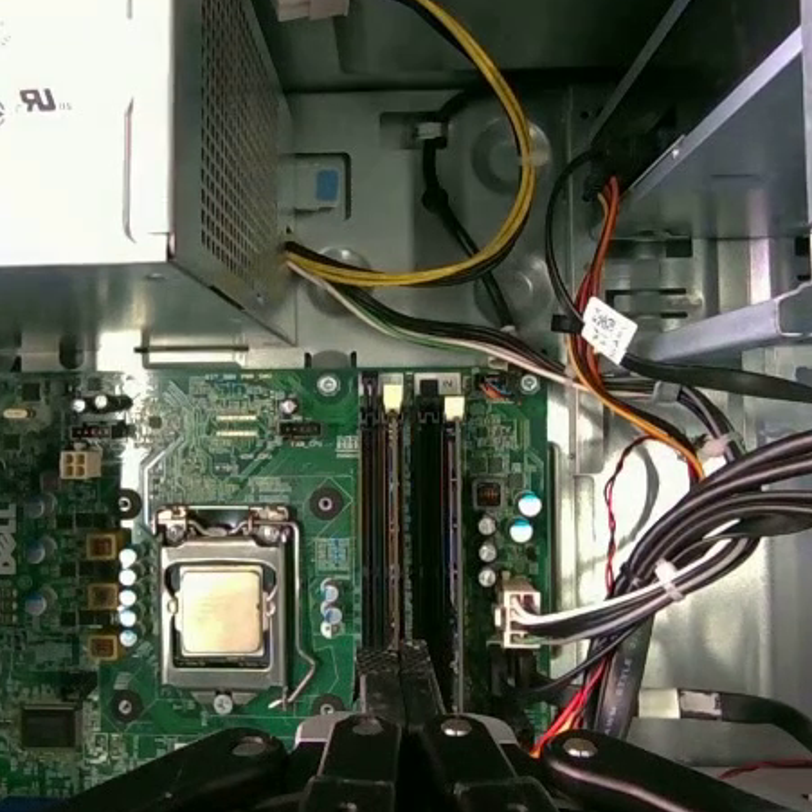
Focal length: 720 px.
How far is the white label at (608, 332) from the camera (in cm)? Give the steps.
Real size ≈ 1.3 cm
Opposite edges: (583, 315), (628, 345)
Size in pixels = sqrt((628 - 583)^2 + (345 - 315)^2) = 54 px
Depth = focal length * real size / size in pixels = 720 * 1.3 / 54 = 17.3 cm
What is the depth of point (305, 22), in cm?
22.1
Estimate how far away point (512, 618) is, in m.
0.23
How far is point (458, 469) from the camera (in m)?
0.23
